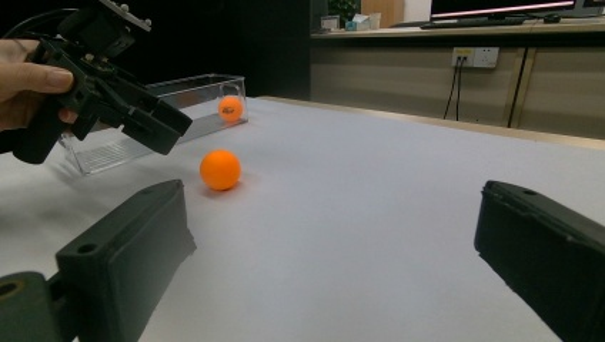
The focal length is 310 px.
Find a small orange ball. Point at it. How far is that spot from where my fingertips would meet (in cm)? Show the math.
Where the fingertips would meet: at (326, 188), depth ≈ 11.2 cm
Small orange ball: at (230, 104), depth ≈ 47.7 cm
Forward = object depth − fingertip depth = 47.7 − 11.2 = 36.5 cm
Right of the fingertips ≈ -11.9 cm
Down from the fingertips ≈ -10.8 cm
Straight-line distance = √(forward² + right² + down²) = √(36.5² + (-11.9)² + (-10.8)²) = 39.9 cm
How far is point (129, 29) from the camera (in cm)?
29.1
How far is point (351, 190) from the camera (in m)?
0.290
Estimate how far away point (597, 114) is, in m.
1.158
